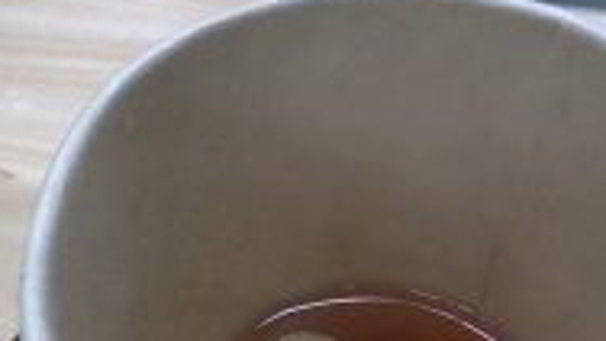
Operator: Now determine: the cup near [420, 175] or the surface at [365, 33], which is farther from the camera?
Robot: cup near [420, 175]
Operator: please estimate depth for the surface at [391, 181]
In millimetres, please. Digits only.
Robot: 135
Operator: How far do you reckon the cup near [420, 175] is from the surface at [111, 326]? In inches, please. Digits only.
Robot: 2.6
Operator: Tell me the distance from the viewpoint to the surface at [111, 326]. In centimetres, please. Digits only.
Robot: 8.8
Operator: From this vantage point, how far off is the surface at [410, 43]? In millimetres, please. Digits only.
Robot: 112
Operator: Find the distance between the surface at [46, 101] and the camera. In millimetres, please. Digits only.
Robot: 313
